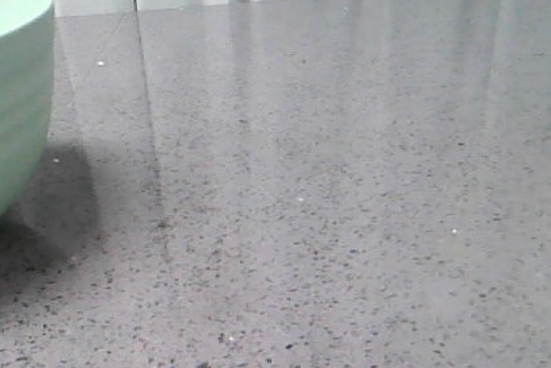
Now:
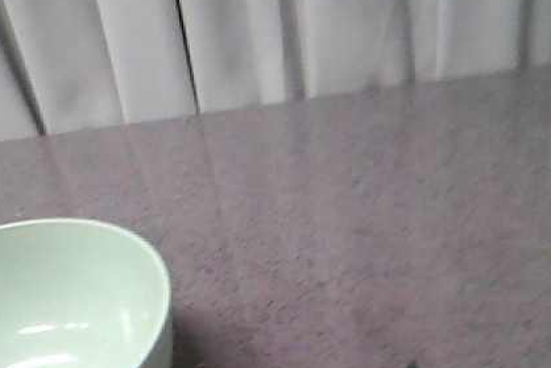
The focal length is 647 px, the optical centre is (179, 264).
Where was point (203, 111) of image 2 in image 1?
[141, 9]
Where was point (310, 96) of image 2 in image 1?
[254, 0]
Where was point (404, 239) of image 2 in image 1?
[337, 90]
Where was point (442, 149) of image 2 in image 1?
[385, 33]
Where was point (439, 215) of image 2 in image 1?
[377, 74]
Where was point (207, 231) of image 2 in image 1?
[126, 85]
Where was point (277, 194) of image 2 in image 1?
[207, 62]
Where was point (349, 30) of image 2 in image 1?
out of view
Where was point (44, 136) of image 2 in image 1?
out of view
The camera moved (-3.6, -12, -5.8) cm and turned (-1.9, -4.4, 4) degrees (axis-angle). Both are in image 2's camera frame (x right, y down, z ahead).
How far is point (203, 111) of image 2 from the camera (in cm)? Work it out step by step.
Match in image 1: (141, 9)
Lens distortion: small
Corrected for the turn = (141, 9) rotated by (1.9, 4.4, -4) degrees = (172, -14)
Disparity in y = -14 - 111 = -125 px
Pixels from centre = -14 - 264 = -278 px
Depth = (focal length * move down - pixels from centre * move ahead) / disparity = (647 * (-12) - (-278) * (-5.8)) / (-125) = (-7764 - 1612.4) / (-125) = -9376.4 / (-125) = 75.0 cm
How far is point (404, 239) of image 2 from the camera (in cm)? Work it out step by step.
Match in image 1: (337, 90)
Lens distortion: small
Corrected for the turn = (337, 90) rotated by (1.9, 4.4, -4) degrees = (379, 50)
Disparity in y = 50 - 239 = -189 px
Pixels from centre = 50 - 264 = -214 px
Depth = (focal length * move down - pixels from centre * move ahead) / disparity = (647 * (-12) - (-214) * (-5.8)) / (-189) = (-7764 - 1241.2) / (-189) = -9005.2 / (-189) = 47.6 cm
